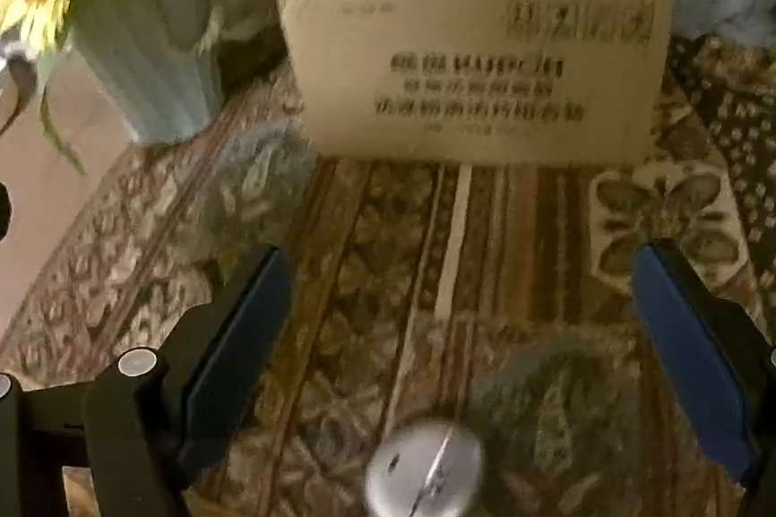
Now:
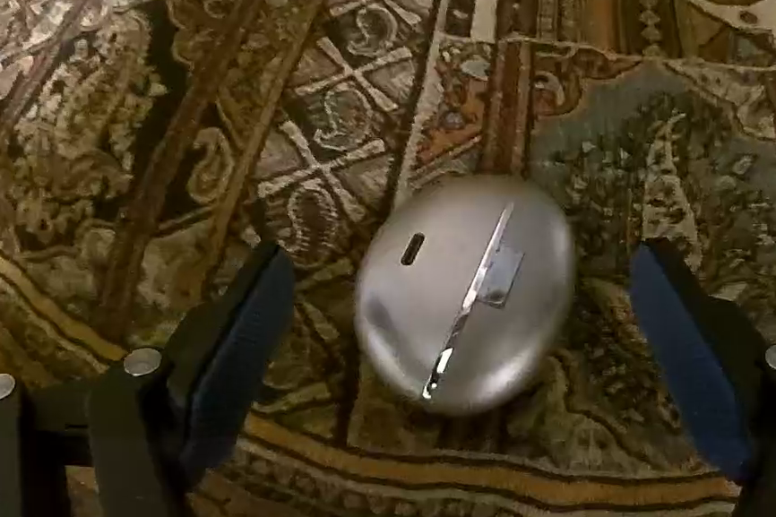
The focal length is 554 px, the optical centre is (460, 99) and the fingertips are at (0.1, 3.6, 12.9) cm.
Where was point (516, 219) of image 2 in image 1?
[449, 448]
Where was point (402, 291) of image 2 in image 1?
[389, 480]
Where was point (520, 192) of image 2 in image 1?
[453, 432]
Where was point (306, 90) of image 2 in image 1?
[327, 352]
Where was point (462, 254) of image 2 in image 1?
[422, 461]
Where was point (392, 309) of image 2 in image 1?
[383, 490]
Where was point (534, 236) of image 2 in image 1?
[458, 457]
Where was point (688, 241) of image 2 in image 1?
[564, 451]
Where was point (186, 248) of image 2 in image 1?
[257, 449]
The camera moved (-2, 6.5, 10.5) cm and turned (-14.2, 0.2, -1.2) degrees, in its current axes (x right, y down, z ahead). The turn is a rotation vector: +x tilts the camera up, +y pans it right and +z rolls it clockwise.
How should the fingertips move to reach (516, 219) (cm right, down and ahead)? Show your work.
In image 1: (449, 448)
Lens distortion: large, but it mostly cancels out here
Without the rotation = (449, 448) rotated by (14.2, -0.2, 1.2) degrees = (443, 279)
Parallax in x = 443 - 516 = -73 px
Pixels from centre = 443 - 460 = -17 px
Depth = (focal length * move right - pixels from centre * move ahead) / parallax = (554 * (-2) - (-17) * 10.5) / (-73) = (-1108 - (-178.5)) / (-73) = -929.5 / (-73) = 12.7 cm
Right of the camera = (x - centre x) * depth / focal length = (516 - 460) * 12.7 / 554 = 1.3 cm
Down from the camera = (y - centre y) * depth / focal length = (219 - 99) * 12.7 / 554 = 2.8 cm
Offset = (right, down, depth) - fingertips = (1.3, 2.8, 12.7) - (0.1, 3.6, 12.9) = (1.2, -0.8, -0.2) cm
Is that point where the fingertips would close? yes
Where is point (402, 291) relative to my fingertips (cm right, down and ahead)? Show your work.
In image 1: (389, 480)
Lens distortion: too large to triangulate
Estimated depth: about 11.3 cm
Right of the camera: about -1.2 cm
Down from the camera: about 4.1 cm
Offset = (right, down, depth) - fingertips = (-1.2, 4.1, 11.3) - (0.1, 3.6, 12.9) = (-1.3, 0.5, -1.6) cm
Is that point where the fingertips would close? yes
